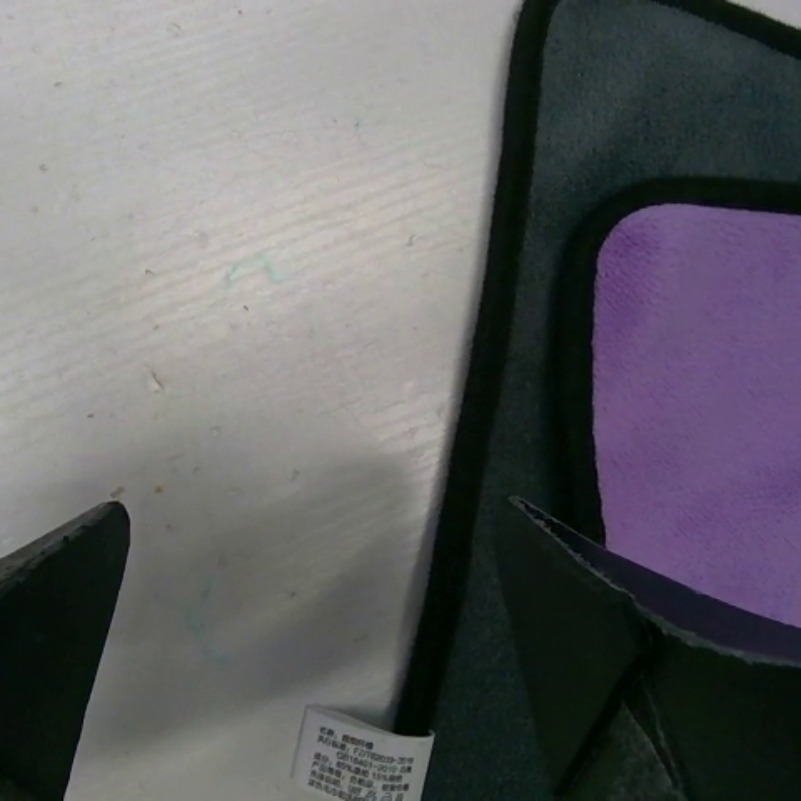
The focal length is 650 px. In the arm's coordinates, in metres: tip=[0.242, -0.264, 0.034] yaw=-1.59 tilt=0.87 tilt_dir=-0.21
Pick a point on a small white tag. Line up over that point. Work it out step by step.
Small white tag: pixel (354, 751)
Going straight down, the gripper lands at: (295, 498)
Gap right in the picture ≈ 0.017 m
Gap up in the picture ≈ -0.070 m
Picture right, in the arm's axes = (cos(yaw), sin(yaw)) = (cos(-1.59), sin(-1.59)) = (-0.019, -1.000)
Picture up, in the arm's axes = (-sin(yaw), cos(yaw)) = (1.000, -0.019)
Move = gap right * picture right + gap up * picture up = 0.017 * (-0.019, -1.000) + (-0.070) * (1.000, -0.019) = (-0.070, -0.016) m
New position = tip + move = (0.242, -0.264) + (-0.070, -0.016) = (0.172, -0.280) m
Distance to move = sqrt((-0.070)^2 + (-0.016)^2) = 0.072 m
Lined up to begin with (within 0.02 m)? 0.072 >= 0.02, so no
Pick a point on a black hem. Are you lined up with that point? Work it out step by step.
Black hem: pixel (459, 501)
Going straight down, the gripper lands at: (295, 498)
Gap right in the picture ≈ 0.046 m
Gap up in the picture ≈ -0.002 m
Picture right, in the arm's axes = (cos(yaw), sin(yaw)) = (cos(-1.59), sin(-1.59)) = (-0.019, -1.000)
Picture up, in the arm's axes = (-sin(yaw), cos(yaw)) = (1.000, -0.019)
Move = gap right * picture right + gap up * picture up = 0.046 * (-0.019, -1.000) + (-0.002) * (1.000, -0.019) = (-0.003, -0.046) m
New position = tip + move = (0.242, -0.264) + (-0.003, -0.046) = (0.239, -0.310) m
Distance to move = sqrt((-0.003)^2 + (-0.046)^2) = 0.046 m
Lined up (within 0.02 m)? 0.046 >= 0.02, so no
